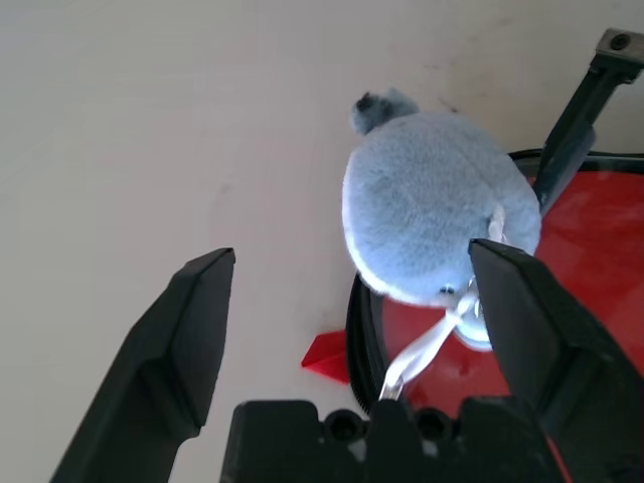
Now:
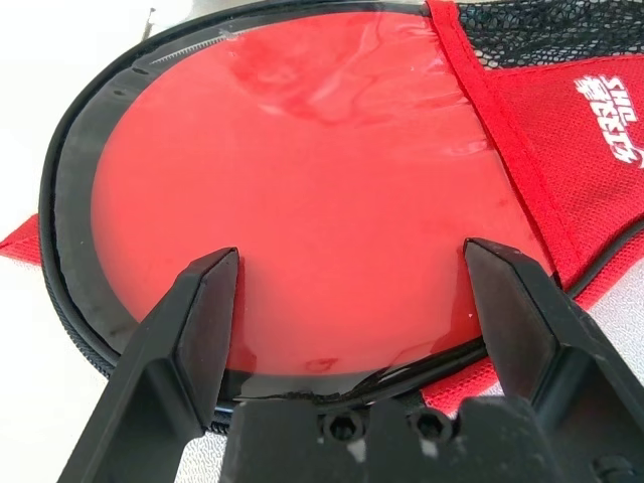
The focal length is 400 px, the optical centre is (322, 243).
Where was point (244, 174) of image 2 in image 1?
hidden
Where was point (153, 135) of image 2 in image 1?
hidden
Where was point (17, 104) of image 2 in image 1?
[298, 254]
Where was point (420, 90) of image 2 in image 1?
out of view
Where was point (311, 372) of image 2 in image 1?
out of view
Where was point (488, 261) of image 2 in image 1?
on the gripper
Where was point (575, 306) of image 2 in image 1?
on the gripper
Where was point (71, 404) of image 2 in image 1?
out of view
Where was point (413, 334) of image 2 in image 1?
out of view
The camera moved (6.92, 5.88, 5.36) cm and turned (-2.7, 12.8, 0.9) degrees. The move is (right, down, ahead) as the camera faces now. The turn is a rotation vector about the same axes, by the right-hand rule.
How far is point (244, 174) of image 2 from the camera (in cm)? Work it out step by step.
Same point in image 1: hidden, so can't triangulate
Depth by eye ≈ 14.6 cm
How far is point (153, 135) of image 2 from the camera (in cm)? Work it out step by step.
Same point in image 1: hidden, so can't triangulate
Depth by eye ≈ 15.4 cm
